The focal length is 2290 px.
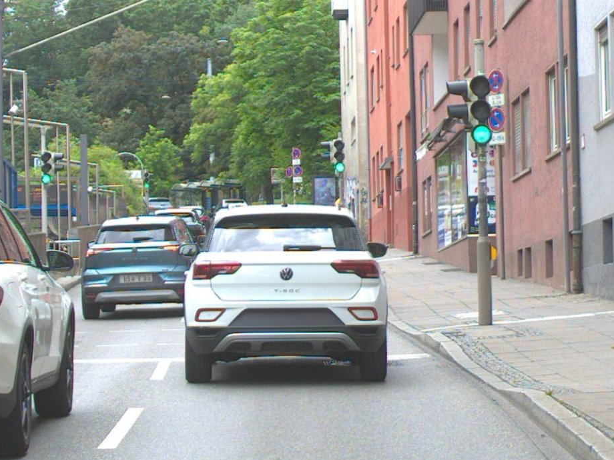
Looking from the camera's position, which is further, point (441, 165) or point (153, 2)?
point (441, 165)

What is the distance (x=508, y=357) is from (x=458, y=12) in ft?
94.5

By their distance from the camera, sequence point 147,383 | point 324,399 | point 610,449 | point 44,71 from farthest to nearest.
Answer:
point 44,71
point 147,383
point 324,399
point 610,449

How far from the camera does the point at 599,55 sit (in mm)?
32229

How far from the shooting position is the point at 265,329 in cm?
1878

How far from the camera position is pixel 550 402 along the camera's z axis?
54.5ft

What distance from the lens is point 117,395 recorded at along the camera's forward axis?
18904mm

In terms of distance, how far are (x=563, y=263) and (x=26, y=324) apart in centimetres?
2359

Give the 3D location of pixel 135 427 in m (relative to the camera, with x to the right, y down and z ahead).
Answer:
(-1.21, 1.38, 16.17)

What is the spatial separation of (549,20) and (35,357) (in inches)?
966

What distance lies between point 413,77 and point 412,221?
13.6 feet

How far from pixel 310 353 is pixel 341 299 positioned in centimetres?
52

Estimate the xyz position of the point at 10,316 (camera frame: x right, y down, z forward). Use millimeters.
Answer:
(-1654, 480, 12757)

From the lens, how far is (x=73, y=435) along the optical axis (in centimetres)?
1567

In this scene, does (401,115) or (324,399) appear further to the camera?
(401,115)

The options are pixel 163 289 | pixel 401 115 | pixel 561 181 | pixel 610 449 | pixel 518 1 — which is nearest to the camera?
pixel 610 449

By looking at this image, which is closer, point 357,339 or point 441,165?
point 357,339

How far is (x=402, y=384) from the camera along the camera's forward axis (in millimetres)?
19321

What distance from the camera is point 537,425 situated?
16220 mm

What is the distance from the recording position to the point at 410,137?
68.8m

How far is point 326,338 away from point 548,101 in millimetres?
19641

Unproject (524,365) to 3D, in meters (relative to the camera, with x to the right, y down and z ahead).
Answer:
(2.03, 1.25, 21.30)

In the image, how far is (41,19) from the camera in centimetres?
4309
